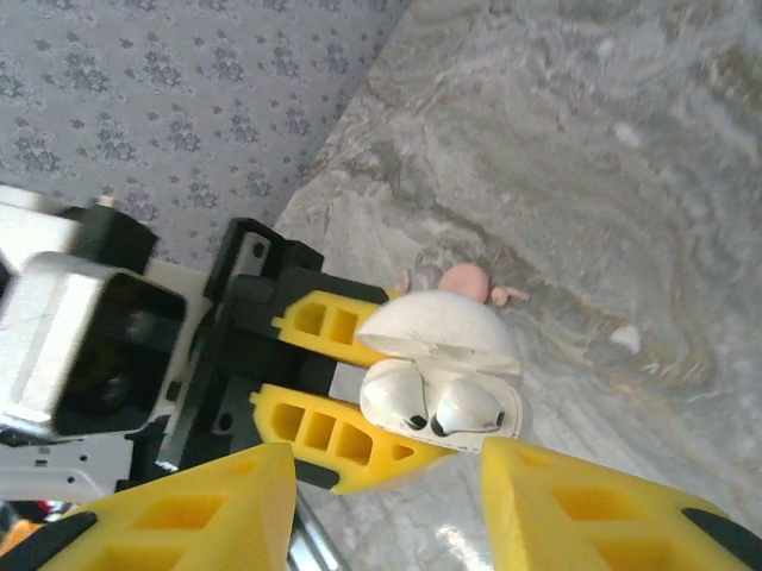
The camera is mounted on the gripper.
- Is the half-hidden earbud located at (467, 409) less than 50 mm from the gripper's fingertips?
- yep
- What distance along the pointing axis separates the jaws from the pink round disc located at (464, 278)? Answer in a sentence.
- The fingertips would draw level with the pink round disc located at (464, 278) after a forward move of 319 mm.
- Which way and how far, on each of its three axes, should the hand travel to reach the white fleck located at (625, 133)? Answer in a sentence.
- In gripper coordinates, the offset from the fingertips to the white fleck located at (625, 133) is 209 mm to the right, 21 mm up and 344 mm forward.
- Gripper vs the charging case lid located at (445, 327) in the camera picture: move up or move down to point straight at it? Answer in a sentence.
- To point straight at the charging case lid located at (445, 327), the robot's hand shifts in its camera picture up.
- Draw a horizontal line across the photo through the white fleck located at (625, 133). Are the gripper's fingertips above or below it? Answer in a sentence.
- In the photo, the gripper's fingertips are below the white fleck located at (625, 133).
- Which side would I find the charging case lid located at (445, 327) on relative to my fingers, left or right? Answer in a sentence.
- Relative to the gripper, the charging case lid located at (445, 327) is on the right.
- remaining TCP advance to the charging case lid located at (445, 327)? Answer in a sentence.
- The forward distance from the fingertips along the tool axis to the charging case lid located at (445, 327) is 32 mm.
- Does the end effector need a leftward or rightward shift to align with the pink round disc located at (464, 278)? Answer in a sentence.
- In the photo, the pink round disc located at (464, 278) is found to the right of the gripper.
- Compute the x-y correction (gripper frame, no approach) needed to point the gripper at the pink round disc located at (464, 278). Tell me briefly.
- Shift 75 mm to the right and 104 mm down.
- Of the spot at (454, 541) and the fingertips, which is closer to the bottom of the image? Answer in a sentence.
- The spot at (454, 541) is nearer the bottom of the image than the fingertips.
